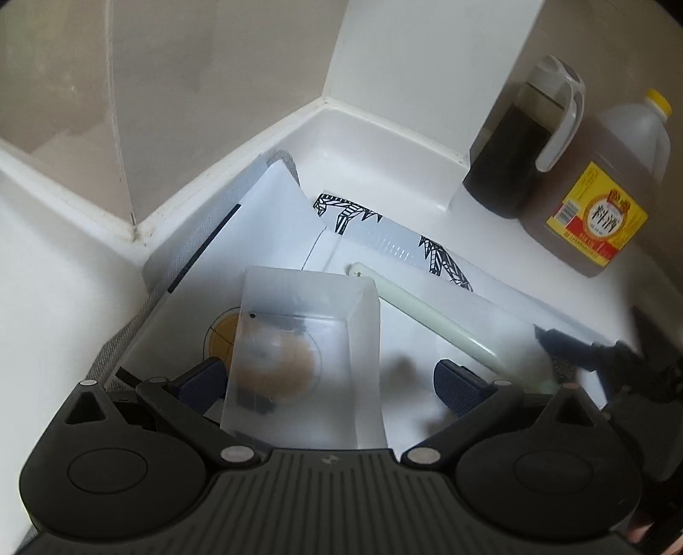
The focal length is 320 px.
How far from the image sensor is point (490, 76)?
19.9 centimetres

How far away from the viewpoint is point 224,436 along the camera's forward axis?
6.7cm

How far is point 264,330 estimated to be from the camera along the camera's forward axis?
0.556 ft

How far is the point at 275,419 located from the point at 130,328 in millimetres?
83

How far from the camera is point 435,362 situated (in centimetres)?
18.3

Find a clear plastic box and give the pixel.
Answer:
(303, 354)

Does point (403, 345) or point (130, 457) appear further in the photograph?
point (403, 345)

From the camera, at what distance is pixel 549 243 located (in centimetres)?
31.6

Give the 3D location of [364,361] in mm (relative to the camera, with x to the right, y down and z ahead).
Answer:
(17, 41, 167)

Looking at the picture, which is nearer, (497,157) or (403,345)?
(403,345)

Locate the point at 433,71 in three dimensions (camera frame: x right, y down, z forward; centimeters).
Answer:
(8.4, -18.0, 21.4)

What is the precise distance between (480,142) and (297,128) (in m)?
0.23

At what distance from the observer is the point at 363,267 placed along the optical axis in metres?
0.21

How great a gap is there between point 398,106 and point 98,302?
0.28 metres

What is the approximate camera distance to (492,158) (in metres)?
0.30

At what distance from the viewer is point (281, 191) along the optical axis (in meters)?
0.19

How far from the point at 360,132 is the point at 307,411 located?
0.24 m

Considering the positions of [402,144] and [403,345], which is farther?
[402,144]
